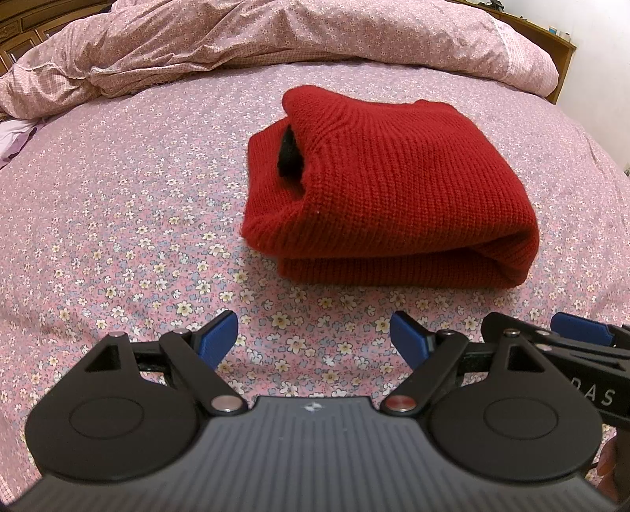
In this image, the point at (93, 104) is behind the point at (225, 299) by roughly 30.8 cm.
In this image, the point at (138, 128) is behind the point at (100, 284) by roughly 19.1 cm.
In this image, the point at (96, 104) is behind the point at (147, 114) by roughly 7.6 cm.
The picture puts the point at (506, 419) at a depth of 4.7 cm.
